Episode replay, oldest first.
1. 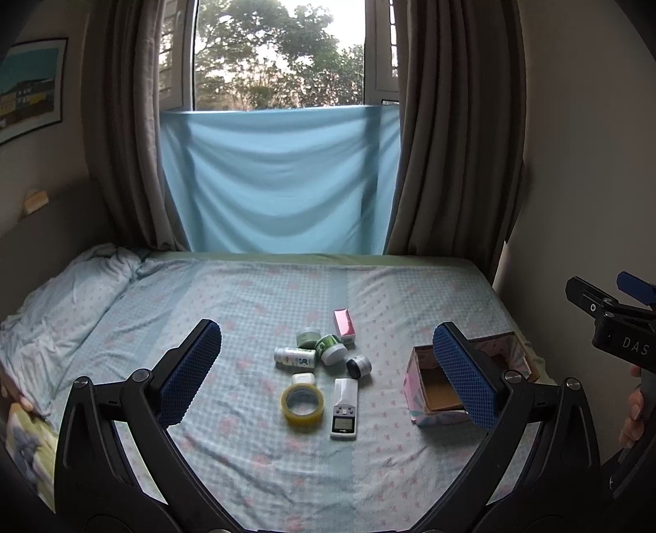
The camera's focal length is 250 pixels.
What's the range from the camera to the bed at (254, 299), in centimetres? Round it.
About 83 cm
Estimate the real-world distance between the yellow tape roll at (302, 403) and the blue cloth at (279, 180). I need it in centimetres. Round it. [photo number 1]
About 95 cm
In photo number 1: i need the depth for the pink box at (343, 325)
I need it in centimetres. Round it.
About 69 cm
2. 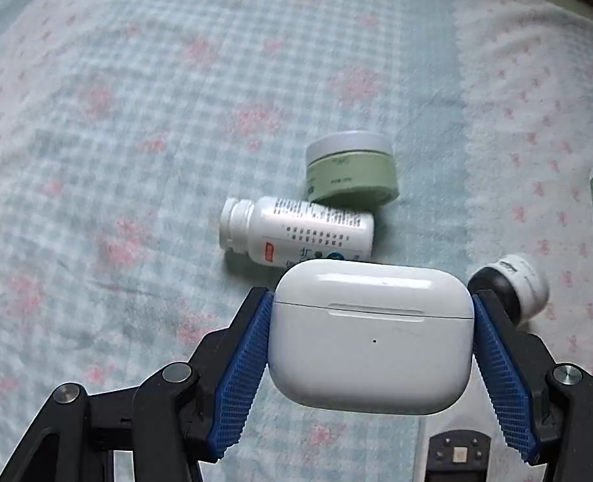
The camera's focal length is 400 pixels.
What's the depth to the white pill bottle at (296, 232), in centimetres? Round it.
About 27 cm
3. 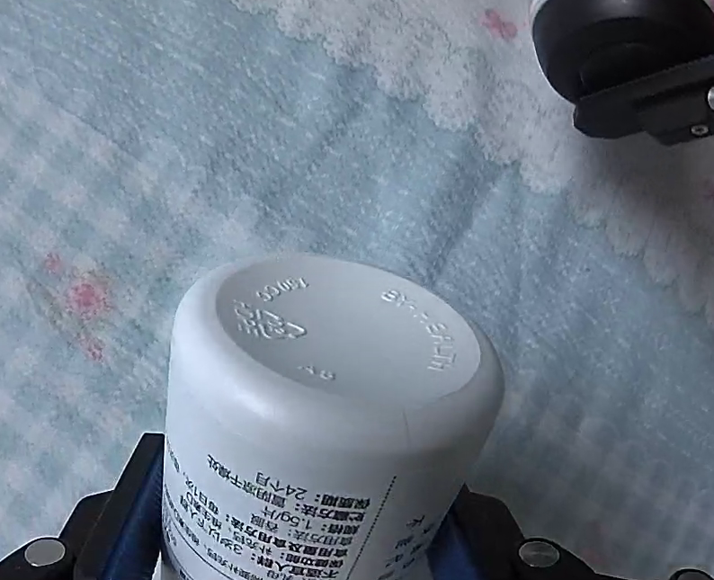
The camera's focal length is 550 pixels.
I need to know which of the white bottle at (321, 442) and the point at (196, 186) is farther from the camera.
The point at (196, 186)
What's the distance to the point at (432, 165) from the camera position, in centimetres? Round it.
About 19 cm
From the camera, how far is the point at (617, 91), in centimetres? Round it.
About 15 cm
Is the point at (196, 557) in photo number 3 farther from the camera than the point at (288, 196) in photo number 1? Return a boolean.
False
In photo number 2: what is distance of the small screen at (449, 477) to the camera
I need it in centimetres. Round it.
About 23 cm
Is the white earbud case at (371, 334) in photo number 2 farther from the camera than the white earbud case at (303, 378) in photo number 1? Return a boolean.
False
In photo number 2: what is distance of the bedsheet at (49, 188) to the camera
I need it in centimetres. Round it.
About 31 cm
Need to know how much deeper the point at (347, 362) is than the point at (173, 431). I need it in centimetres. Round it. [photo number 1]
About 23 cm
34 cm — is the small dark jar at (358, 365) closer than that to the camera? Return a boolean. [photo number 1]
False
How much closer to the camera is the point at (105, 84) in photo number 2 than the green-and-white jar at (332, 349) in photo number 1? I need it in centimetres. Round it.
25 cm
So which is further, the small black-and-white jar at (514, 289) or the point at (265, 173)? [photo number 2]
The point at (265, 173)
